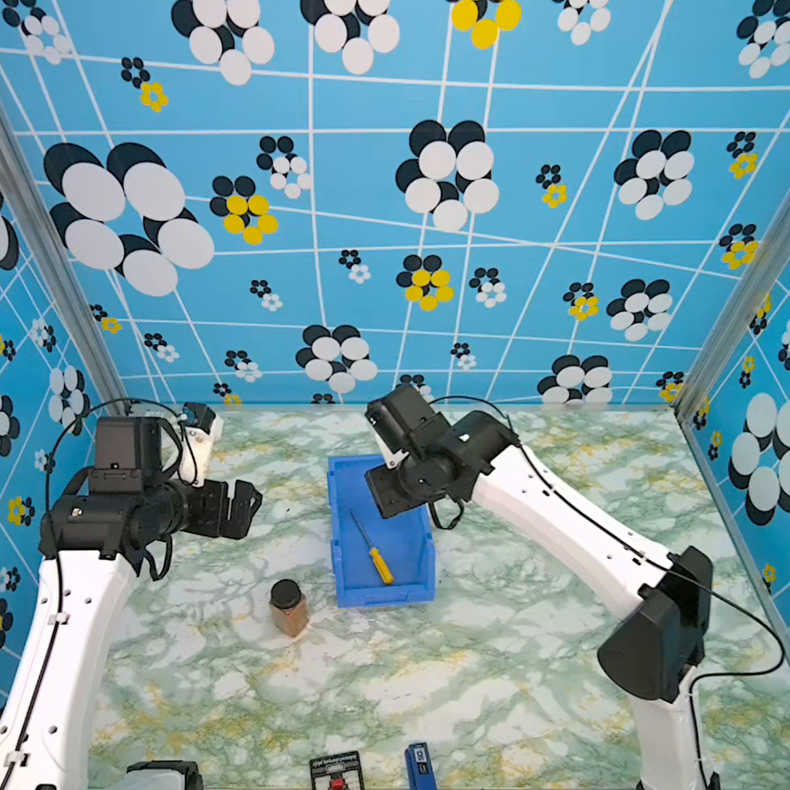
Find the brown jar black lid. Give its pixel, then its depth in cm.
(289, 604), 85.0 cm
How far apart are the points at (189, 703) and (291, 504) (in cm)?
36.9
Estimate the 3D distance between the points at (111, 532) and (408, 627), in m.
0.556
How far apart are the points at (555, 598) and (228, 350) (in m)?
0.763
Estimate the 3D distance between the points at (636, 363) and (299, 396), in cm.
69.0
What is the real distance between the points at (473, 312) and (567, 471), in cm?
35.0
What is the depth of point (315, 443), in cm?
116.6
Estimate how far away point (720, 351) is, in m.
1.111
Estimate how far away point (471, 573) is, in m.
0.984
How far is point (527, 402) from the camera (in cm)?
128.0
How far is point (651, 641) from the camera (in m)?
0.489
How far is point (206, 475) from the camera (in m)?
1.123
